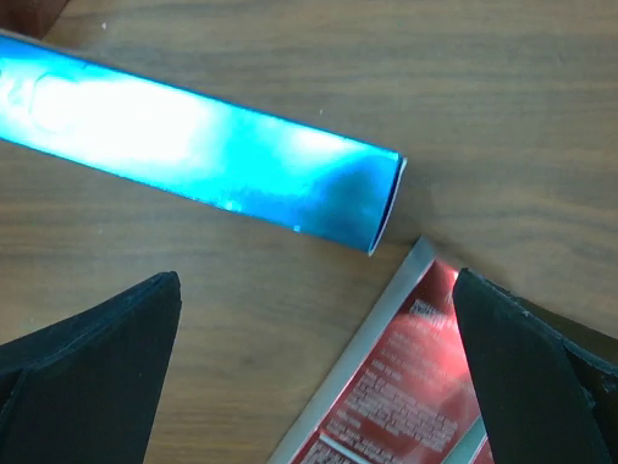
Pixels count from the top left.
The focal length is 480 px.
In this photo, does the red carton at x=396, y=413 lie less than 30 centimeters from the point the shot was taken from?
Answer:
yes
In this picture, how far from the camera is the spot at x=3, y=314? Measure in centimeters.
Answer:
about 26.4 centimeters
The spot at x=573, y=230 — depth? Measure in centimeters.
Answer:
about 22.1 centimeters
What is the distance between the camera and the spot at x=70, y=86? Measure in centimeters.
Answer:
about 18.7 centimeters
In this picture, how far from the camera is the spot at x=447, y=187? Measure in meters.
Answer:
about 0.224 meters
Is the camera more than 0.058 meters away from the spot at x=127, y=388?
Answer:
yes
